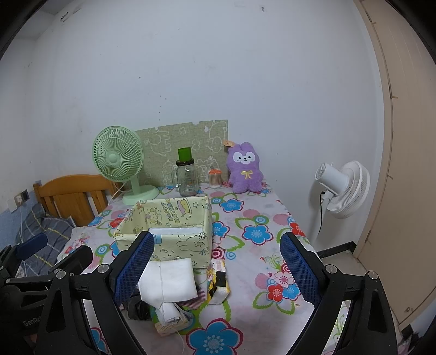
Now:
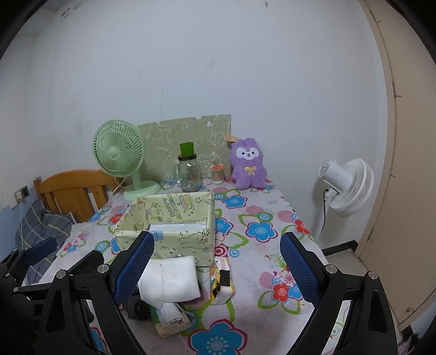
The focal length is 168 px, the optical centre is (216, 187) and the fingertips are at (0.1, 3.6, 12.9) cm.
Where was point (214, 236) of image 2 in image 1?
[211, 239]
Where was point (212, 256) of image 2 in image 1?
[209, 259]
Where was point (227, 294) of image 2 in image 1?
[223, 294]
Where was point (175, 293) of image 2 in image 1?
[173, 294]
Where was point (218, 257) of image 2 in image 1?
[214, 260]
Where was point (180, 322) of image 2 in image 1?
[178, 322]
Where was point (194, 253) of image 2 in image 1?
[191, 255]
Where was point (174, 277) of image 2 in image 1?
[172, 278]
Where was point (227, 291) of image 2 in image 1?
[223, 292]
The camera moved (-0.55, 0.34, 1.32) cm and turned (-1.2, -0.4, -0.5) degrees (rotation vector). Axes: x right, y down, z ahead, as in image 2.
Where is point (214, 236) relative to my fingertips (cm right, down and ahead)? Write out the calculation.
Match in image 1: (211, 239)
Lens distortion: small
With the camera's turn undone = (211, 239) rotated by (1.2, 0.4, 0.5) degrees = (212, 235)
Parallax in x = 212 - 214 = -2 px, too small to triangulate
Depth ~ 33.9 cm
Right of the camera ~ -0.5 cm
Down from the camera ~ 10.3 cm
Offset = (right, down, depth) - fingertips = (-0.5, 10.3, 33.9) - (0.1, 3.6, 12.9) = (-0.6, 6.7, 21.0) cm
Would the fingertips close on that exact spot? no
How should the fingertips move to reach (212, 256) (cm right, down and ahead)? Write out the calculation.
Match in image 1: (209, 259)
Lens distortion: small
With the camera's turn undone = (209, 259) rotated by (1.2, 0.4, 0.5) degrees = (210, 255)
Parallax in x = 210 - 212 = -2 px, too small to triangulate
Depth ~ 29.9 cm
Right of the camera ~ -0.8 cm
Down from the camera ~ 13.2 cm
Offset = (right, down, depth) - fingertips = (-0.8, 13.2, 29.9) - (0.1, 3.6, 12.9) = (-0.9, 9.6, 17.0) cm
Would the fingertips close on that exact spot? no
